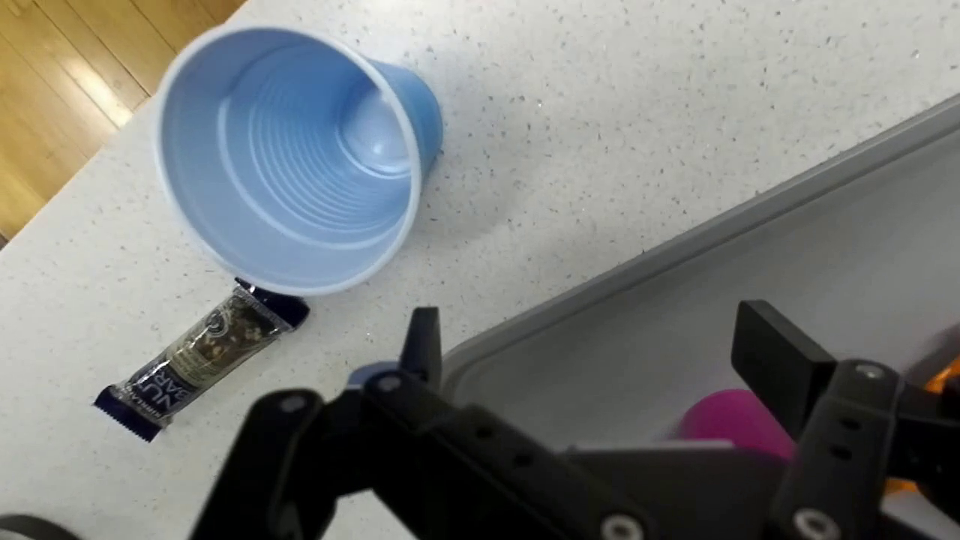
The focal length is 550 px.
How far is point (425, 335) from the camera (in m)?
0.140
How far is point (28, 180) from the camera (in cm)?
131.9
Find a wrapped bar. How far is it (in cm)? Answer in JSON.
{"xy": [206, 355], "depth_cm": 33.8}
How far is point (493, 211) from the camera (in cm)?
30.2
